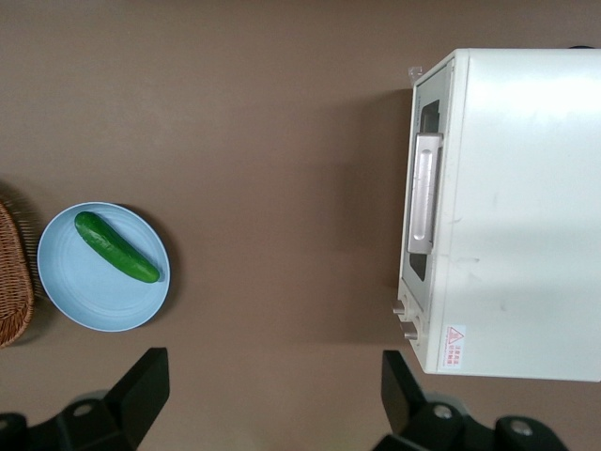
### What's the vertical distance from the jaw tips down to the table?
~450 mm.

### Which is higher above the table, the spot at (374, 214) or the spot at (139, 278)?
The spot at (139, 278).

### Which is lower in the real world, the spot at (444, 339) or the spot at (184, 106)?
The spot at (184, 106).

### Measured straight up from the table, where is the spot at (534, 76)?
~210 mm.

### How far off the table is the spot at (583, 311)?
~210 mm.

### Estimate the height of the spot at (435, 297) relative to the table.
~205 mm.

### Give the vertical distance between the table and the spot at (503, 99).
~210 mm.

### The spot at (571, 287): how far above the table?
~210 mm.

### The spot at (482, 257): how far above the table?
~209 mm.

